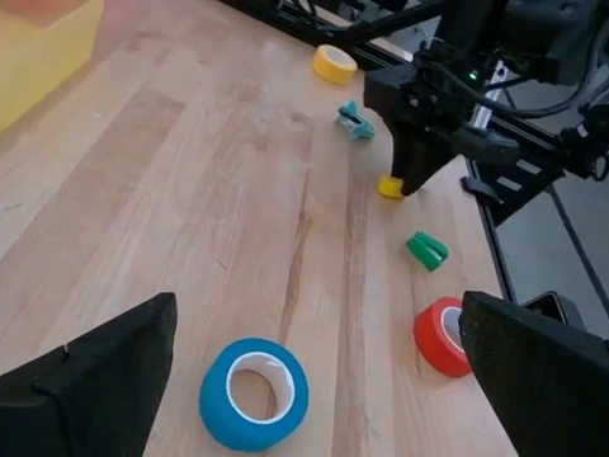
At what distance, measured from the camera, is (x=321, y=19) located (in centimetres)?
65.9

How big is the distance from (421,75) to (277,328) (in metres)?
0.256

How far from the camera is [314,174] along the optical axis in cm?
42.9

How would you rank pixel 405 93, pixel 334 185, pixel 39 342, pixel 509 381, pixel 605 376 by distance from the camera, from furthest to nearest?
pixel 334 185, pixel 405 93, pixel 39 342, pixel 509 381, pixel 605 376

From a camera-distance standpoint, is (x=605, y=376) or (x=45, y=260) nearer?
(x=605, y=376)

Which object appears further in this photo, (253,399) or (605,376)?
(253,399)

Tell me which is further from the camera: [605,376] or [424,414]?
[424,414]

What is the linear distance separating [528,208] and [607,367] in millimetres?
3032

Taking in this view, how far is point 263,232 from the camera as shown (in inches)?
13.68

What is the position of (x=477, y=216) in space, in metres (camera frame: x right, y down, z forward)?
(0.211, -0.015, 0.519)

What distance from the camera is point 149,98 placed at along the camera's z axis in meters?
0.395

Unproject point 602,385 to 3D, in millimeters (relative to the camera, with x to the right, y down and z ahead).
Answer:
(46, 25, 67)

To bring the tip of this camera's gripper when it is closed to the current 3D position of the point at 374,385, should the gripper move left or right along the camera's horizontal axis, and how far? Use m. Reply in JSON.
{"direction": "right", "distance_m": 0.048}

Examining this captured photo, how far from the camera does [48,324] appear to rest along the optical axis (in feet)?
0.746

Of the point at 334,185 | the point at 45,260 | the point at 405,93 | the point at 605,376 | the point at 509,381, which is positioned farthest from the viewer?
the point at 334,185

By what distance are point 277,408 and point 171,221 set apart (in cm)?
15.8

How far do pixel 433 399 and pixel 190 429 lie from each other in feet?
0.603

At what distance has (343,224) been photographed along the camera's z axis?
15.73 inches

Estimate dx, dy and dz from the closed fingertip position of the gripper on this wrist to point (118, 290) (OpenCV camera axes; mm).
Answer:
(-124, 20, 150)

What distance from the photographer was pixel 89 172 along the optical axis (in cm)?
30.9

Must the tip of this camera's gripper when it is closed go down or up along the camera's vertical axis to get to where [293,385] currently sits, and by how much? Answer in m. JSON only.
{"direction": "down", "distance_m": 0.073}

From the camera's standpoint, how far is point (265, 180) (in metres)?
0.391

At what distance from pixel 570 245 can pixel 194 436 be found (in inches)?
117.47

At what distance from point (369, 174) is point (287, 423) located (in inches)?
12.20

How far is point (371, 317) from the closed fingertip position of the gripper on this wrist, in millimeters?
240

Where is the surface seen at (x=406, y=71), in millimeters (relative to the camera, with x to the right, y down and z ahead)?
(94, -145, 389)

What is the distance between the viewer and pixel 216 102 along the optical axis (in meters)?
0.440
